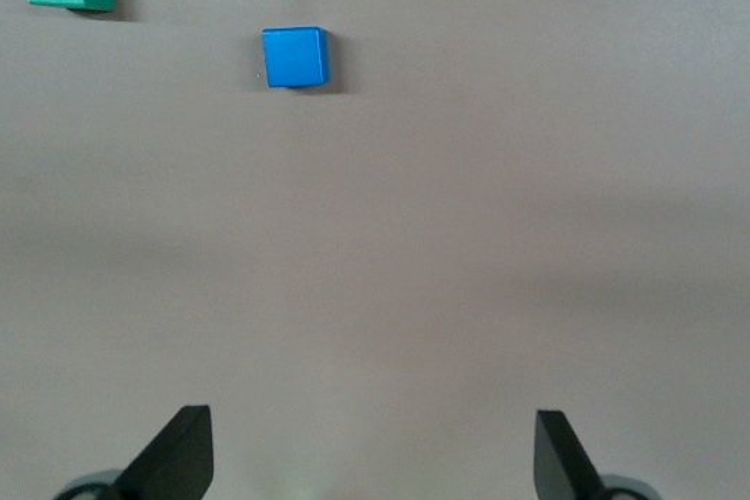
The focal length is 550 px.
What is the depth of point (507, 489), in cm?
67.7
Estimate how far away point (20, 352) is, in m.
0.623
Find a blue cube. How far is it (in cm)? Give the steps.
Position in the image: (293, 49)
Opposite edges: (265, 59), (326, 55)
Apparent size = sqrt((326 - 265)**2 + (59 - 55)**2) = 61 px
True size ~ 5.4 cm
Distance = focal length * true size / apparent size = 550 * 5.4 / 61 = 48.7 cm
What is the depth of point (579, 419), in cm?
64.7
